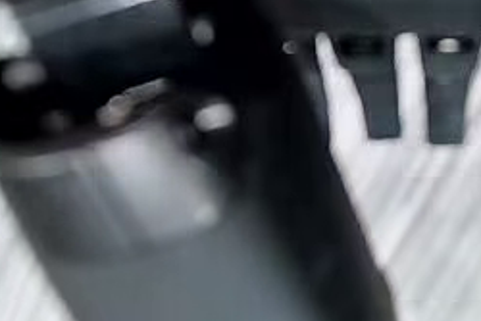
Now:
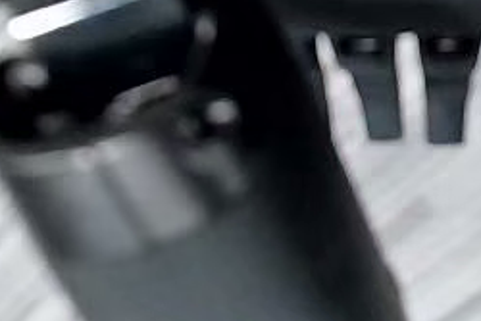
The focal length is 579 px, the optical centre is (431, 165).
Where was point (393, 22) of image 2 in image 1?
on the gripper
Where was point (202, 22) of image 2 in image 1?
on the gripper
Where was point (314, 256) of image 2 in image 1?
on the gripper
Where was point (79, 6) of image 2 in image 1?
moved
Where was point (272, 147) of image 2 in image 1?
on the gripper
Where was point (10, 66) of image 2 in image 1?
on the gripper
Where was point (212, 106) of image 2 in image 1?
on the gripper
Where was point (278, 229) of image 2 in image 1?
on the gripper
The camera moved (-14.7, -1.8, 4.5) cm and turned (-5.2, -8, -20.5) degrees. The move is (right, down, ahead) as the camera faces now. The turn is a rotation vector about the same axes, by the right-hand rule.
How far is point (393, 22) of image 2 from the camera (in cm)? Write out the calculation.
Match in image 1: it moves with the camera, so can't triangulate
Depth ~ 7.7 cm
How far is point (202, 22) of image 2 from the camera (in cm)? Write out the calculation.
Match in image 1: it moves with the camera, so can't triangulate
Depth ~ 5.7 cm
